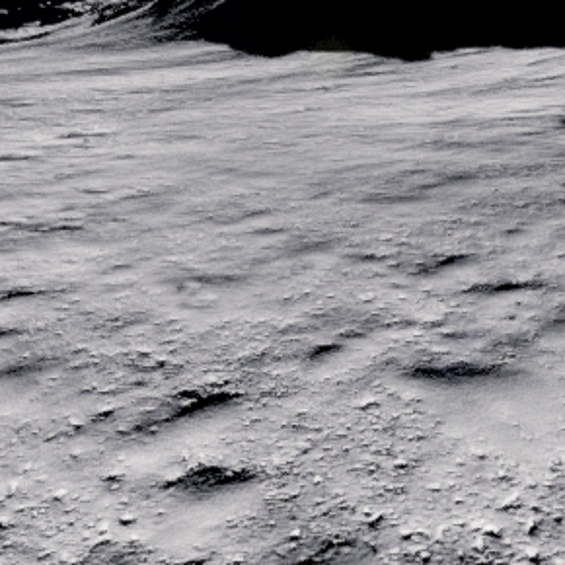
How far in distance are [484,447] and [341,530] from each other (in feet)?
4.43

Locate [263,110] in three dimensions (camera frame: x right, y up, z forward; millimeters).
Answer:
(-637, 6424, 22683)

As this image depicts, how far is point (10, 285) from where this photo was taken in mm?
9402

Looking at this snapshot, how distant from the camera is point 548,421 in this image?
205 inches

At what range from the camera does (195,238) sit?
10526mm

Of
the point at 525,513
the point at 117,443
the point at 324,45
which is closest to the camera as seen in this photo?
the point at 525,513

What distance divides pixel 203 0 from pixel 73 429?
241 feet

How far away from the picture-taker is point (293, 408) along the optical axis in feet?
19.3

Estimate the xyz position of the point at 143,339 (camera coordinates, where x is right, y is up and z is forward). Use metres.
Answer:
(-1.48, -0.57, 7.46)

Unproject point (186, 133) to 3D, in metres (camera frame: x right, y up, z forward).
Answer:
(-2.92, 4.73, 19.64)

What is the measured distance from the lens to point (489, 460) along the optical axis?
4.90m

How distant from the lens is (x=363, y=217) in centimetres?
1058

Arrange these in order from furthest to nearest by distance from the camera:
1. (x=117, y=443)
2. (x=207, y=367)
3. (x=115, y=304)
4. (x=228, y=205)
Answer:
(x=228, y=205) → (x=115, y=304) → (x=207, y=367) → (x=117, y=443)

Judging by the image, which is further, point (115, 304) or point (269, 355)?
point (115, 304)

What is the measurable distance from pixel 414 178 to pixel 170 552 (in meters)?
9.40

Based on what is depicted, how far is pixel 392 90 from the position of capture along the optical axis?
949 inches

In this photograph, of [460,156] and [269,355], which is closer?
[269,355]

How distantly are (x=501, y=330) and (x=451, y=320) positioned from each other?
59 cm

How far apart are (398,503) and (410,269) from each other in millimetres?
4280

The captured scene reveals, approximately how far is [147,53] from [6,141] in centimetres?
3636

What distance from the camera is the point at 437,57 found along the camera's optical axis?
31115 millimetres

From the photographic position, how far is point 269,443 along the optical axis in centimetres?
547

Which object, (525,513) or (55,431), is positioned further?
(55,431)
